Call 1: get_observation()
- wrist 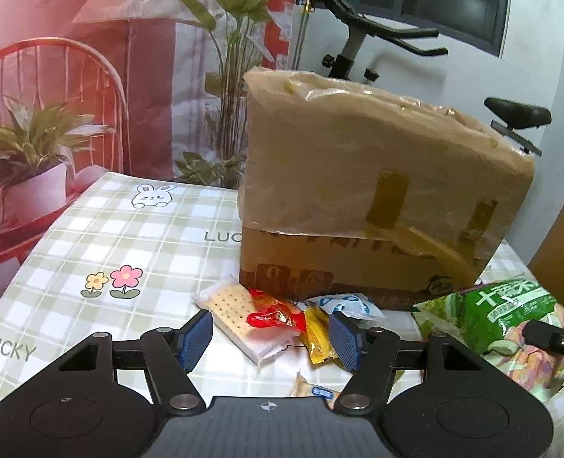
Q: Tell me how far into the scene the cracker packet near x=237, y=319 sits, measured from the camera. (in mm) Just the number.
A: 270
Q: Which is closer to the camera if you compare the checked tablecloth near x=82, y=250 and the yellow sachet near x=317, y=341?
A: yellow sachet
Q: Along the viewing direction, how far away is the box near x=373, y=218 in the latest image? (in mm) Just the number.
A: 252
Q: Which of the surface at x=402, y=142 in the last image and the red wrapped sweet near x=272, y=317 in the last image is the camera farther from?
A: red wrapped sweet near x=272, y=317 in the last image
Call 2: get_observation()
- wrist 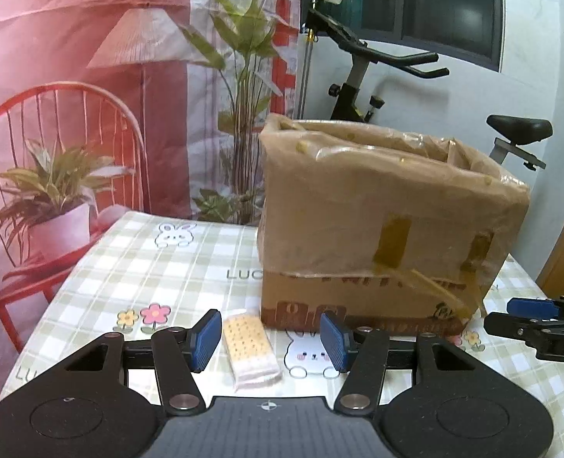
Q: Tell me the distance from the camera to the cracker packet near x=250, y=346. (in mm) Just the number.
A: 299
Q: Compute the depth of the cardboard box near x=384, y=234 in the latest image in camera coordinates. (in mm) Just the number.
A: 262
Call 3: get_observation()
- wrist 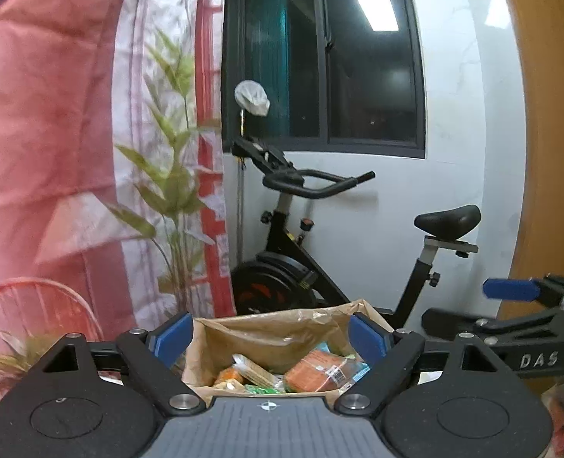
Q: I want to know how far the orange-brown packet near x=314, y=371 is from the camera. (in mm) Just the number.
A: 381
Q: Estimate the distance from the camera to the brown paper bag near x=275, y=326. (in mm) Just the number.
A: 476
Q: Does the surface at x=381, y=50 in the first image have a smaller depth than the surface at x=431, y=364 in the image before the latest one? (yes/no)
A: No.
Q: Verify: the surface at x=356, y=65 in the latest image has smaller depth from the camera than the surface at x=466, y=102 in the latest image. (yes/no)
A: No.
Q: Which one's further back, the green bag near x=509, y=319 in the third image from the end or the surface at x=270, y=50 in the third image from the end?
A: surface at x=270, y=50 in the third image from the end
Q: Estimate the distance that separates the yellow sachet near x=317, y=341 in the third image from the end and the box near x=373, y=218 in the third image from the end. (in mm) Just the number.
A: 129
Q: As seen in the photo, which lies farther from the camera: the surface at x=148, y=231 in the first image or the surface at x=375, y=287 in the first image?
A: surface at x=148, y=231 in the first image
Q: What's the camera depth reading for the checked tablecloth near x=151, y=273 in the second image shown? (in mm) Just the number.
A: 413
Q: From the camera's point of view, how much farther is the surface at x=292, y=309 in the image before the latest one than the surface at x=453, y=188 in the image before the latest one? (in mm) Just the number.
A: 92
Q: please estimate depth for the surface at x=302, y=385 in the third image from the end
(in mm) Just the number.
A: 239
